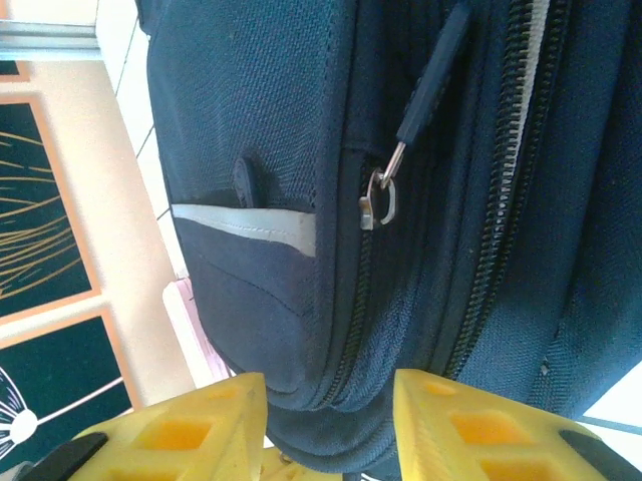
more distant of point (83, 210) / point (380, 365): Point (83, 210).
point (132, 270) range from camera: 65 centimeters.
nearest to cam (point (219, 402)|point (108, 183)): Point (219, 402).
direct distance point (127, 162)–point (380, 365): 67 centimeters.
